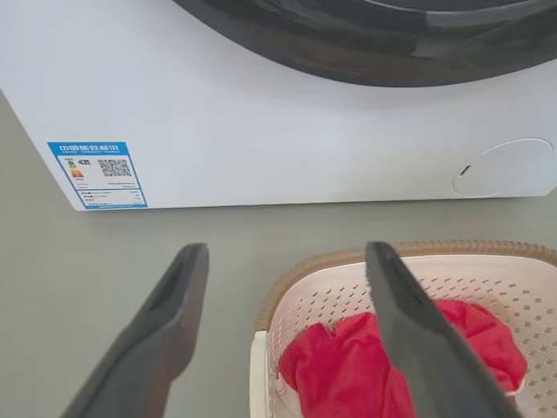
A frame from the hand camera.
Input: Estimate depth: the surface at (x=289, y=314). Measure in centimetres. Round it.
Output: About 34 centimetres from the camera.
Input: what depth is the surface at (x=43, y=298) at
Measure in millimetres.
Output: 431 millimetres, roughly.
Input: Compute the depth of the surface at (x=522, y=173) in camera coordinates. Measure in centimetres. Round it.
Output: I'd estimate 47 centimetres.
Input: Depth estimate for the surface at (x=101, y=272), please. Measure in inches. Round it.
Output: 18 inches from the camera.
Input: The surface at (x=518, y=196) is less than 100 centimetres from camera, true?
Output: Yep
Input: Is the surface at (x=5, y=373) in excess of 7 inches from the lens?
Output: Yep
